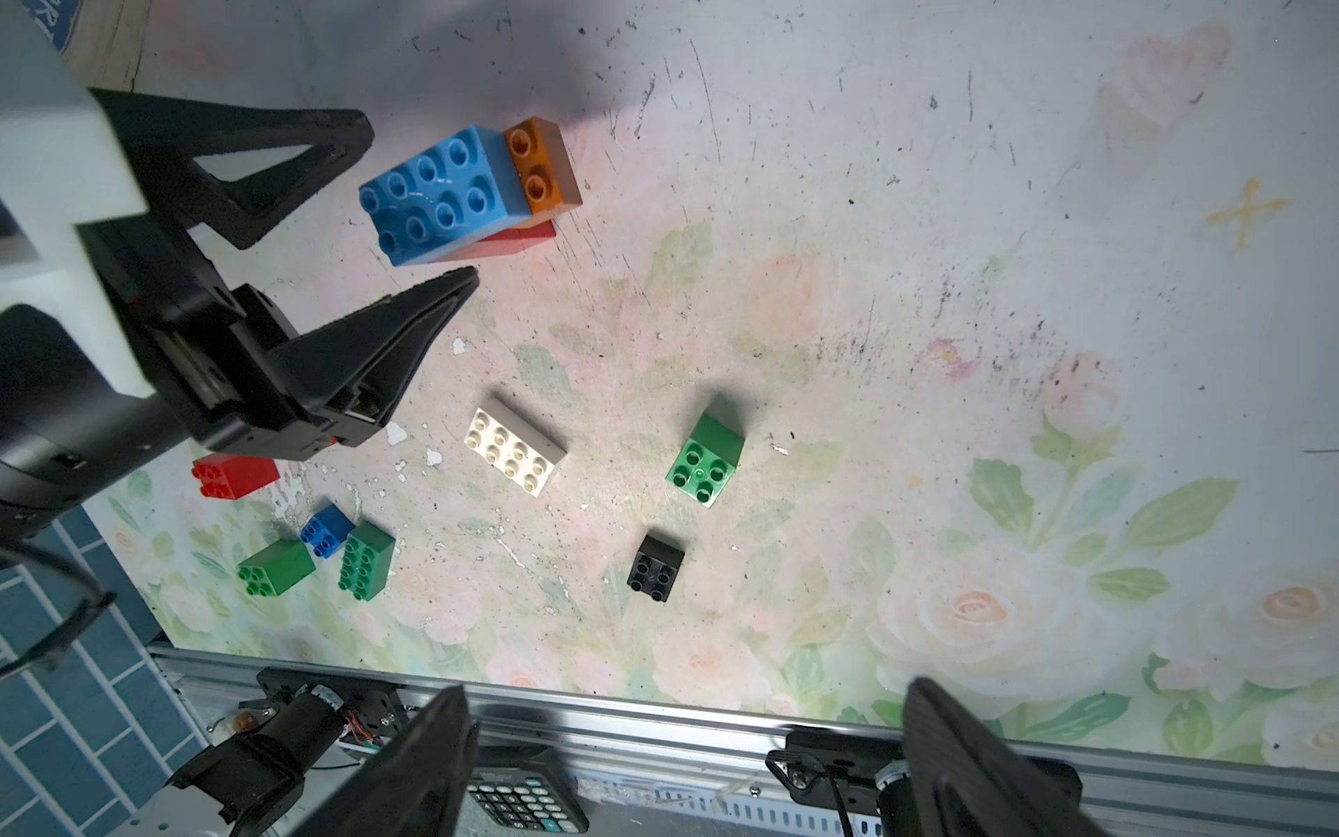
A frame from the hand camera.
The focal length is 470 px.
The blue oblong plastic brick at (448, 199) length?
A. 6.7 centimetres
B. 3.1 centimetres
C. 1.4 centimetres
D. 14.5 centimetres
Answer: A.
